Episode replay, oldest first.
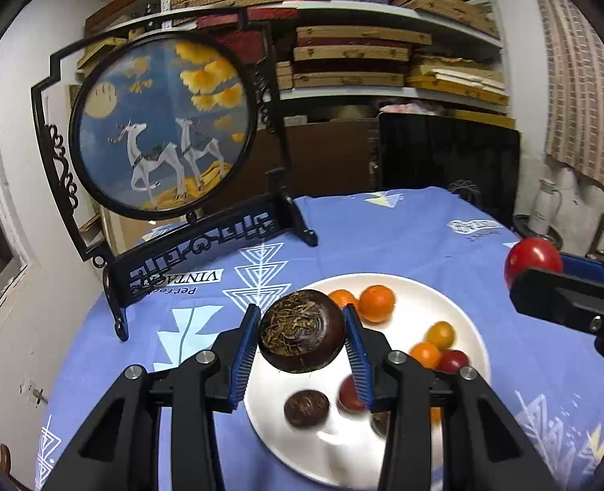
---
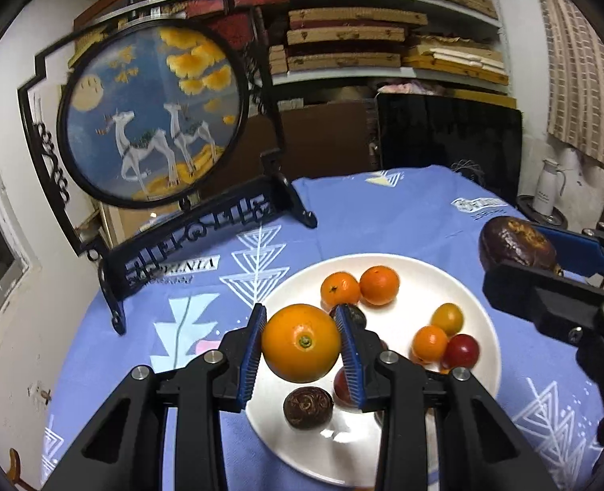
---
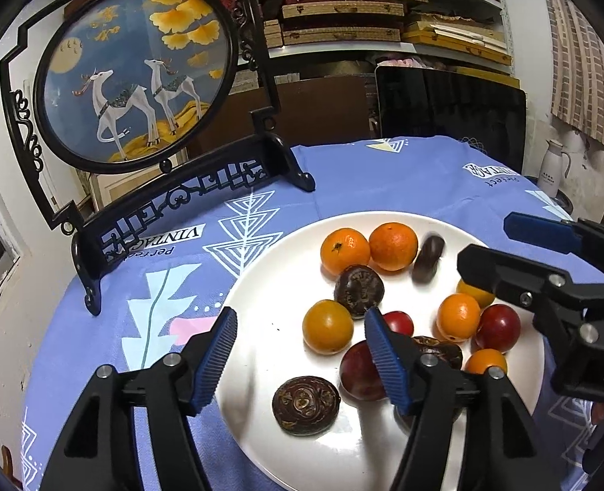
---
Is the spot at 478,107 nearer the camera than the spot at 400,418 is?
No
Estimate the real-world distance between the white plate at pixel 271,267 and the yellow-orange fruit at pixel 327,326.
8.6 cm
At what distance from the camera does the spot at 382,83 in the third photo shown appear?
80.8 cm
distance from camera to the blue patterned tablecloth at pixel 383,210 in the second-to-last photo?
43.9 cm
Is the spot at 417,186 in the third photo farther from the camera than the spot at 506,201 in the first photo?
No
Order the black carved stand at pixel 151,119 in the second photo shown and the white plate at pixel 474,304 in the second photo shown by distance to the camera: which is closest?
The white plate
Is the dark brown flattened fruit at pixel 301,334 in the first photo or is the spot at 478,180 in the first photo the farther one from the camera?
The spot at 478,180 in the first photo
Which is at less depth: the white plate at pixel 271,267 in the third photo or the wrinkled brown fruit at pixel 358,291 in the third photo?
The wrinkled brown fruit
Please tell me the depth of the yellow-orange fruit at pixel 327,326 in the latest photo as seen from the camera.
15.1 cm
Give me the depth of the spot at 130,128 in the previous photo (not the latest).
25.4 cm
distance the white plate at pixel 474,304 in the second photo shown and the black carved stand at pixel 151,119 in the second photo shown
47.0 cm
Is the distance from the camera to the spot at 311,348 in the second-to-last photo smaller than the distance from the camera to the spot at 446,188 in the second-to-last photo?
Yes
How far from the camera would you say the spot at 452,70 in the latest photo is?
83.7 cm
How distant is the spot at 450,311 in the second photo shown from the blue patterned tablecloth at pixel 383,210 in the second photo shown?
26.9 cm
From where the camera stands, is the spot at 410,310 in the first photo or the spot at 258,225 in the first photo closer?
The spot at 410,310 in the first photo
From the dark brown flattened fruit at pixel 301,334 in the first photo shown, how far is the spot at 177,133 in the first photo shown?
34.3 cm
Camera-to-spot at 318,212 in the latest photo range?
32.6 cm
